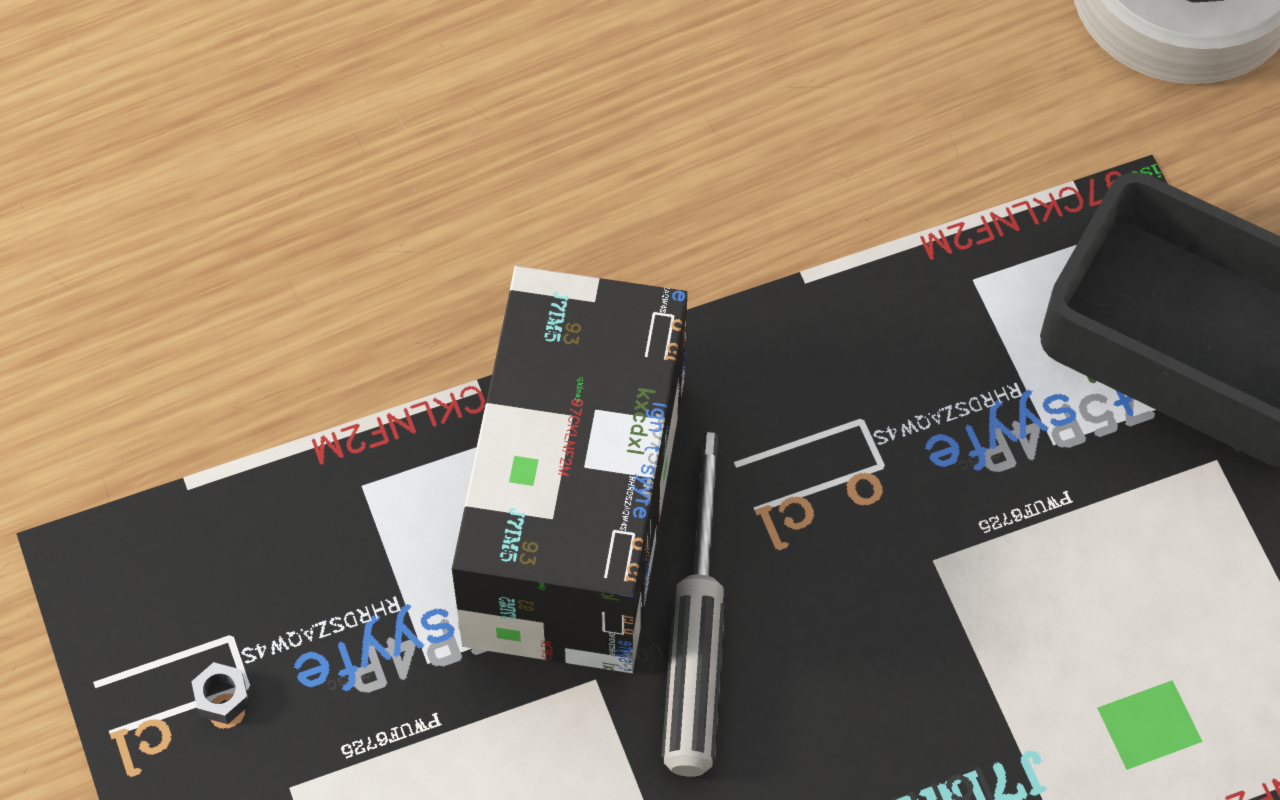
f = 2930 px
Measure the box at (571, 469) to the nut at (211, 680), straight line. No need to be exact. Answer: I get 166 mm.
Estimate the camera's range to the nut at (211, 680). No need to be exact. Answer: 1121 mm.
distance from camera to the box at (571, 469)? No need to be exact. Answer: Roughly 1082 mm.
